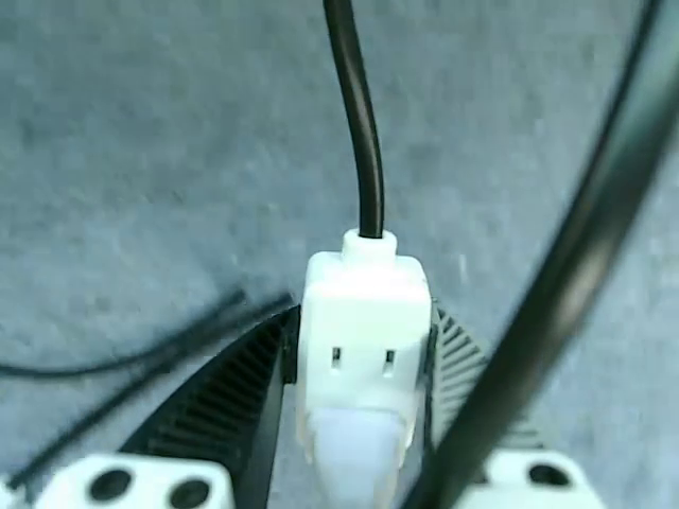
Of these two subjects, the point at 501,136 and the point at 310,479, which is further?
the point at 310,479

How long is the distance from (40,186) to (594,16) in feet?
0.618

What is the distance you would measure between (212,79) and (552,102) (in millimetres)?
111

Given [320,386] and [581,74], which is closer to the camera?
[320,386]

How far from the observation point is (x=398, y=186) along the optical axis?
0.540 feet

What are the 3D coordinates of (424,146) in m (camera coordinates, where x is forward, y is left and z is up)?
(0.161, -0.029, 0.036)

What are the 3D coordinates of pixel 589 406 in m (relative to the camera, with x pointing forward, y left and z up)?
(0.188, -0.097, -0.059)

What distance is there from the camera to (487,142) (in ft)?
0.530

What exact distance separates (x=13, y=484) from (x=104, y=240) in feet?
0.350

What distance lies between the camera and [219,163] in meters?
0.162

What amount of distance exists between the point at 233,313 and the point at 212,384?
77 millimetres

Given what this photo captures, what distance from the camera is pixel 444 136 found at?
161 mm

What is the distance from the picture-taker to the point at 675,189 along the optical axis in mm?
167

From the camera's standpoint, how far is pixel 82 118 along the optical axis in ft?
0.518

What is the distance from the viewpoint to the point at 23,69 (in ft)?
0.505

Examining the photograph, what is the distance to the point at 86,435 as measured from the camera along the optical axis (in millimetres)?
182

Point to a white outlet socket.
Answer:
[365,285]

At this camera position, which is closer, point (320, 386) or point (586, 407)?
point (320, 386)
